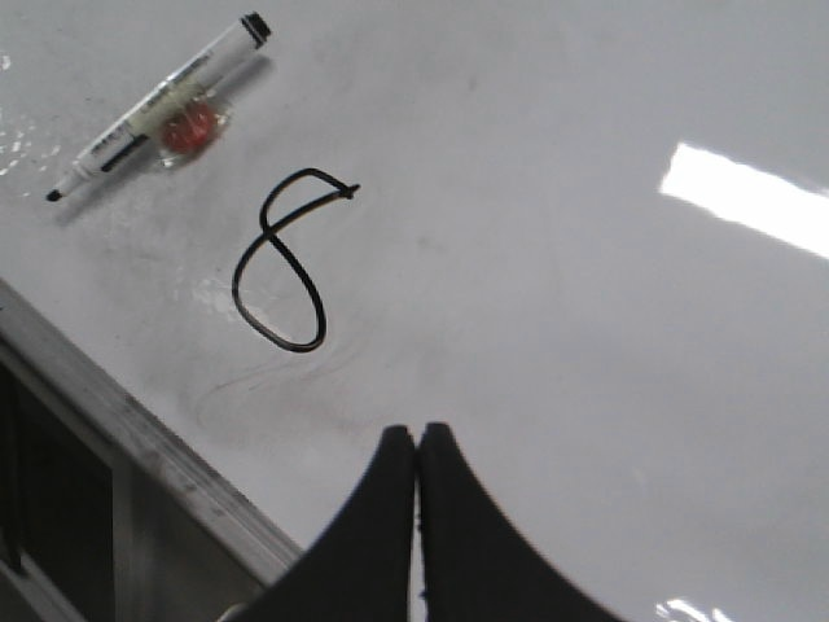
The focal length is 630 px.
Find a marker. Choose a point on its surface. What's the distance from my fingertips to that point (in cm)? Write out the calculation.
Where the fingertips would meet: at (423, 469), depth ≈ 11.7 cm
Marker: at (188, 83), depth ≈ 30.8 cm
Forward = object depth − fingertip depth = 30.8 − 11.7 = 19.1 cm
Right of the fingertips ≈ -11.2 cm
Down from the fingertips ≈ -13.5 cm
Distance = √(forward² + right² + down²) = √(19.1² + (-11.2)² + (-13.5)²) = 25.9 cm
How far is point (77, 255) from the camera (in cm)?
32.5
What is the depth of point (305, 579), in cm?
6.8
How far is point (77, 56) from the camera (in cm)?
36.8
